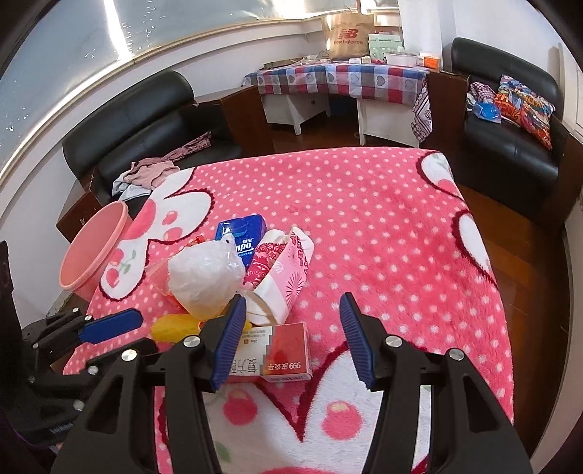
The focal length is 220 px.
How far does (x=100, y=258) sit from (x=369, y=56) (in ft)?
5.21

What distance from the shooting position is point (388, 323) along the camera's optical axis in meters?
0.17

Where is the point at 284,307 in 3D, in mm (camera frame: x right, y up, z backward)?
(-7, -54, -176)

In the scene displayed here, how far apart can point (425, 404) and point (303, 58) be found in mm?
1946

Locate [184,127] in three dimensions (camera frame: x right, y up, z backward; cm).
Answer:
(-57.2, 60.1, -98.4)

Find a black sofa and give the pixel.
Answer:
[139,120]

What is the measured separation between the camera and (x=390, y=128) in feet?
3.52

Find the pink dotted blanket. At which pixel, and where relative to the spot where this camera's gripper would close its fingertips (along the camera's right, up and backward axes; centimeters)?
(383,226), offset (9.8, 5.2, -10.2)

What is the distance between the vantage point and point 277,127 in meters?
1.73

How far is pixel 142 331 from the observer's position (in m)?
0.20

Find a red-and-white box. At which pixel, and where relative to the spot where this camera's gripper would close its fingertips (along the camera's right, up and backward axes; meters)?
(277, 350), offset (-0.012, -0.043, -0.019)

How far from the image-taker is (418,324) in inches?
6.17

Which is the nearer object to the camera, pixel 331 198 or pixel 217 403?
pixel 217 403

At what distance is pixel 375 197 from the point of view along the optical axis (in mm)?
258

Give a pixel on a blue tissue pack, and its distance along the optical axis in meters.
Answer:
(241, 233), 0.228 meters

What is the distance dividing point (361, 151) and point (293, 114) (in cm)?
138.3

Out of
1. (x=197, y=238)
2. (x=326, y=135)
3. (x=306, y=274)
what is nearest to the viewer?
(x=306, y=274)

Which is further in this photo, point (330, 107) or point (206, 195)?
point (330, 107)

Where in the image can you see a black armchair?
(510,120)

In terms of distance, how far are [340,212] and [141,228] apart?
32.1 centimetres

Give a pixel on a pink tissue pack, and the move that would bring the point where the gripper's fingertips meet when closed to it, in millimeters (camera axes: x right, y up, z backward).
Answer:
[284,270], offset (-7, 13, -48)

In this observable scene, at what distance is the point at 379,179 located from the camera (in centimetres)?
27.0

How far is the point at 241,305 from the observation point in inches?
4.56
